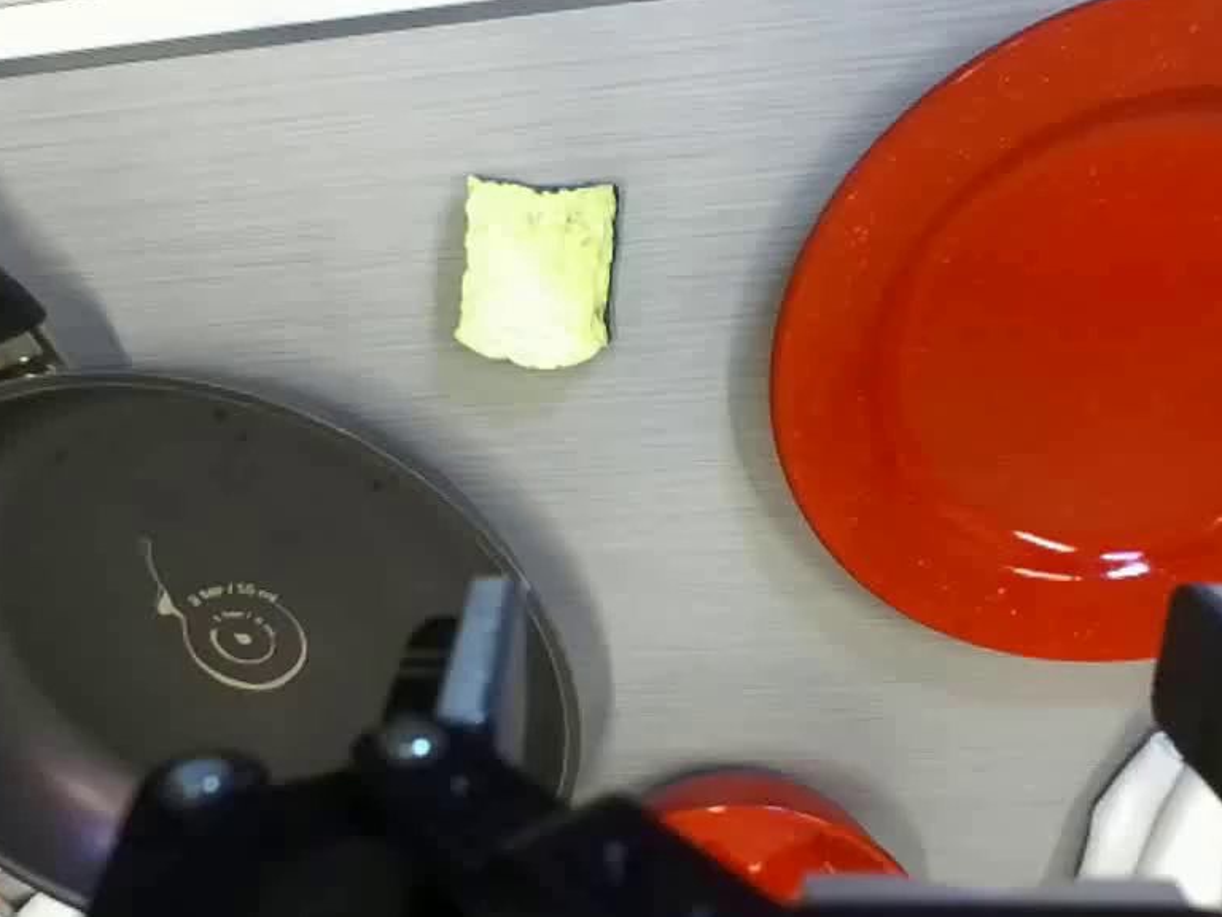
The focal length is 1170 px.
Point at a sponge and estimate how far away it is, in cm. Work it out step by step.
Location: (537, 273)
Opposite edges: (529, 368), (541, 187)
Span in the image = sqrt((541 - 529)^2 + (368 - 187)^2) = 181 px
Real span: about 6.5 cm
Depth = focal length * real span / span in the image = 1170 * 6.5 / 181 = 42.0 cm
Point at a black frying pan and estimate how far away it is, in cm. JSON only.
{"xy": [77, 605], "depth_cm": 53.7}
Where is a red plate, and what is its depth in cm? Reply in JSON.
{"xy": [1173, 319], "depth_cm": 41.6}
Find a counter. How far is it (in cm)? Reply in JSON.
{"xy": [680, 429], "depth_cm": 46.0}
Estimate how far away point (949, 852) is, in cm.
57.6
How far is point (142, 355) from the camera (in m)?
0.465
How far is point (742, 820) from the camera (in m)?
0.524
